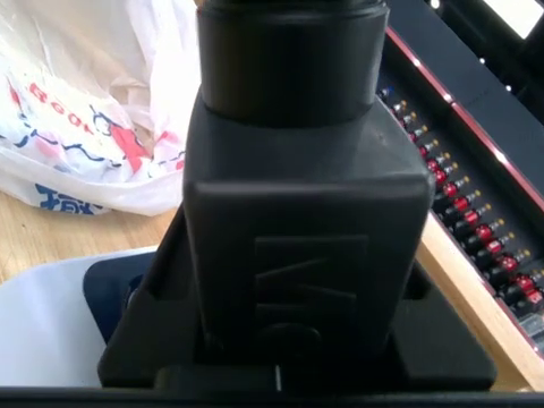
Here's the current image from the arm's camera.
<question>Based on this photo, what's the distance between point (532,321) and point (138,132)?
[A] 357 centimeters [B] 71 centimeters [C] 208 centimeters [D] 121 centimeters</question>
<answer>[C]</answer>
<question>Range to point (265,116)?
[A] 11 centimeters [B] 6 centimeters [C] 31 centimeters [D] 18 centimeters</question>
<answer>[B]</answer>
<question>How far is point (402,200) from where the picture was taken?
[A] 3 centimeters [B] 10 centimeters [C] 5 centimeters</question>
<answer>[C]</answer>
